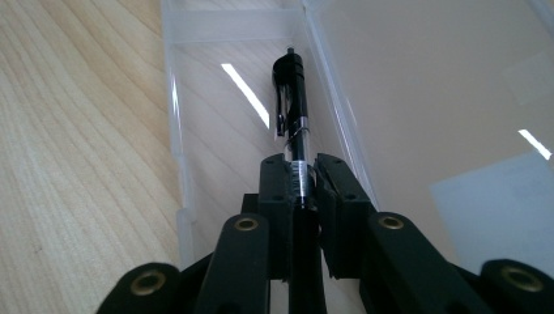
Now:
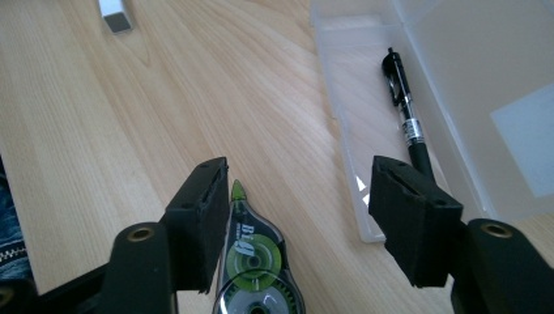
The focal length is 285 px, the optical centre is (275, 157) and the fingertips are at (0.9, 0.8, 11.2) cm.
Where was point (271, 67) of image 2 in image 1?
[89, 61]
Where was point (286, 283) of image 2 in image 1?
out of view
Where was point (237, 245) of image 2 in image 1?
out of view
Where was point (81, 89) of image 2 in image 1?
out of view
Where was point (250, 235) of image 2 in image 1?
out of view
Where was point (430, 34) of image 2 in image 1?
[347, 28]
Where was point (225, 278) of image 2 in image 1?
out of view
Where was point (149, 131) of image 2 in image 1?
out of view
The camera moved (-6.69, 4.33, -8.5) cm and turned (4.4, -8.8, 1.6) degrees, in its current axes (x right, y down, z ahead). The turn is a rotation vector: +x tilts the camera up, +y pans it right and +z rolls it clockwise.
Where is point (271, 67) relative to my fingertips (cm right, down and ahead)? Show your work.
Match in image 1: (89, 61)
Lens distortion: small
Without the rotation = (89, 61) rotated by (-4.4, 8.8, -1.6) degrees = (147, 96)
Parallax in x = 147 - 271 = -124 px
Pixels from centre = 147 - 275 = -128 px
Depth = (focal length × move right - pixels from centre × move ahead) / parallax = (285 × (-6.69) - (-128) × (-8.5)) / (-124) = (-1906.65 - 1088) / (-124) = -2994.65 / (-124) = 24.2 cm
Right of the camera = (x - centre x) × depth / focal length = (271 - 275) × 24.2 / 285 = -0.3 cm
Down from the camera = (y - centre y) × depth / focal length = (67 - 157) × 24.2 / 285 = -7.6 cm
From the fingertips = (right, down, depth) - fingertips = (-0.3, -7.6, 24.2) - (0.9, 0.8, 11.2) = (-1.2, -8.4, 13.0) cm
Would closing now pinch that exact spot? no
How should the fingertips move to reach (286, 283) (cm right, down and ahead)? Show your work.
Match in image 1: out of view, so can't triangulate
Depth by eye ≈ 15.4 cm
Right of the camera = (x - centre x) × depth / focal length = (286 - 275) × 15.4 / 285 = 0.6 cm
Down from the camera = (y - centre y) × depth / focal length = (283 - 157) × 15.4 / 285 = 6.8 cm
From the fingertips = (right, down, depth) - fingertips = (0.6, 6.8, 15.4) - (0.9, 0.8, 11.2) = (-0.3, 6.0, 4.2) cm
Would closing now pinch that exact spot? no
